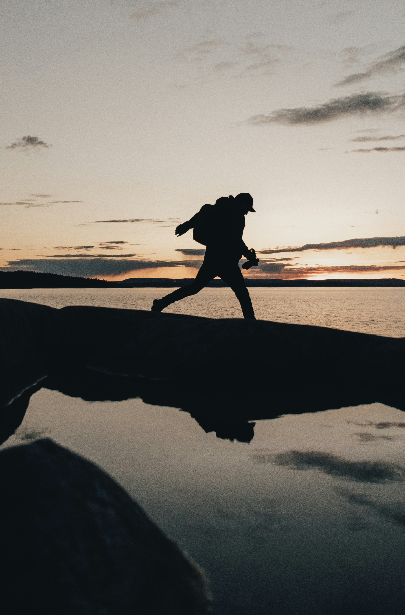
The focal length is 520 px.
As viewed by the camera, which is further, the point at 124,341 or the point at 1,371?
the point at 124,341

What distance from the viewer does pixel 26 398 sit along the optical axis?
6.68 m

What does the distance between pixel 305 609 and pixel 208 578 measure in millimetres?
467

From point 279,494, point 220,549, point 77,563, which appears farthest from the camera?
point 279,494

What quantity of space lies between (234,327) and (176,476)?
4.49 meters

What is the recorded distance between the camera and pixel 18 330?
7.57 m

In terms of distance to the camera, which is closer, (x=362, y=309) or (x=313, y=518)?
(x=313, y=518)

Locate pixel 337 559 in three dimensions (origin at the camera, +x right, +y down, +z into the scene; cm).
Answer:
(67, 124, 269)

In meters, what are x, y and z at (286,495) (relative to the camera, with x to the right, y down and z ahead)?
(0.55, 1.23, 3.53)

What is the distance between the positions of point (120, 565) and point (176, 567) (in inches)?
13.5

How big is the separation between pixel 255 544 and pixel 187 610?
0.67 m

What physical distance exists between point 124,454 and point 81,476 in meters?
2.07

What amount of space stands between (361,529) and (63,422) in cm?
332

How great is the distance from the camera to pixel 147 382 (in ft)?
26.4

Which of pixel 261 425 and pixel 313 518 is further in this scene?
pixel 261 425

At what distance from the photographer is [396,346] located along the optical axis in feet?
26.4

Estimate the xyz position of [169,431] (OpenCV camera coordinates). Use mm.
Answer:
(-322, 1194, 5156)

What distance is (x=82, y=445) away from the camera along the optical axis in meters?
4.64

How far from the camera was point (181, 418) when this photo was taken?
5685mm

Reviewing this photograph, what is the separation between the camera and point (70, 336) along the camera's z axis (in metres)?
9.64

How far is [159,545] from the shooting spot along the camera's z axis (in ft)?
8.08

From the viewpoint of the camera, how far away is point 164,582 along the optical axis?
2.31m

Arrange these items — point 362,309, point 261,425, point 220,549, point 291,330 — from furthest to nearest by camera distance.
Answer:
point 362,309 → point 291,330 → point 261,425 → point 220,549
